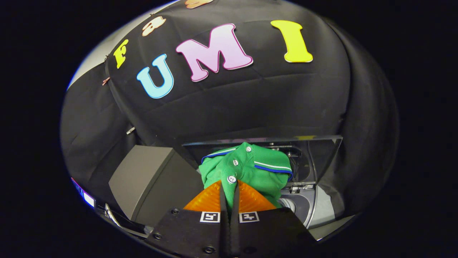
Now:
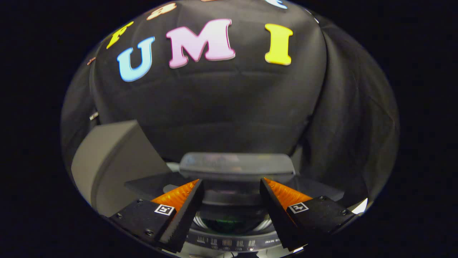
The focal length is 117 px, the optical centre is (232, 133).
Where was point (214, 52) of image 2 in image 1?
[231, 60]
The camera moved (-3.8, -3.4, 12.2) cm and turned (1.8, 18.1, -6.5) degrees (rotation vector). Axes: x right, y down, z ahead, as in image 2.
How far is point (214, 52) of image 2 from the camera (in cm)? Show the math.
Match in image 1: (231, 60)
Lens distortion: too large to triangulate
Depth ≈ 36.9 cm
